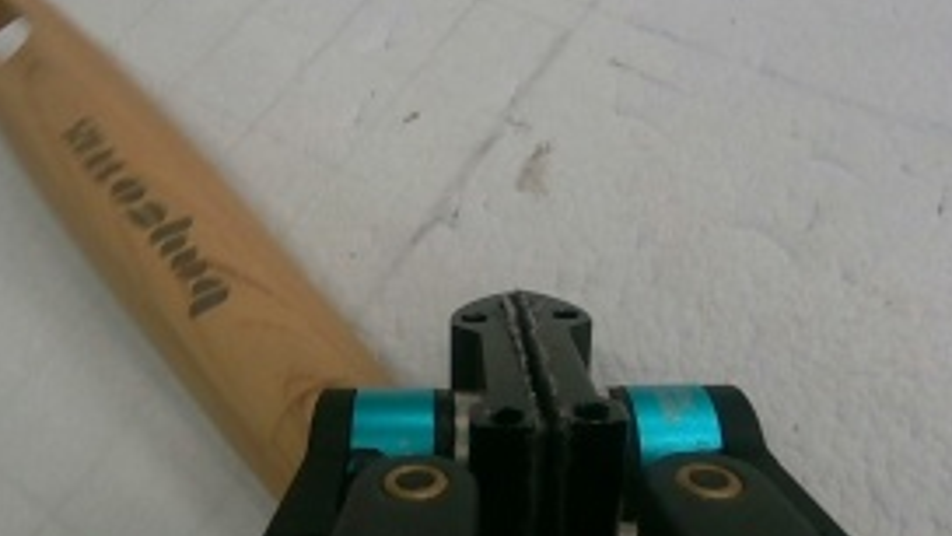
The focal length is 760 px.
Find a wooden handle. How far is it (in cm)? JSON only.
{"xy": [257, 341], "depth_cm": 9.6}
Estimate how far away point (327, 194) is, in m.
0.132
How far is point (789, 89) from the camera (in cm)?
13.5
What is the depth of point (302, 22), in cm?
15.1
